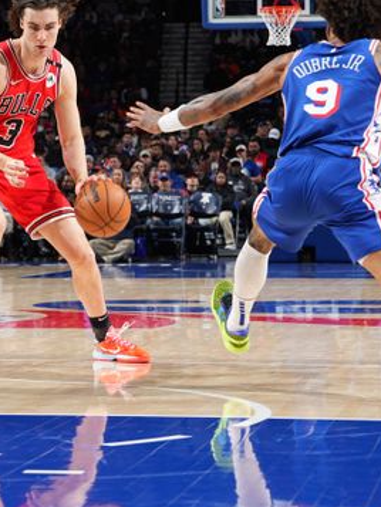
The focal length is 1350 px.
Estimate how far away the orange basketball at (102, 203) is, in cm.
694.5
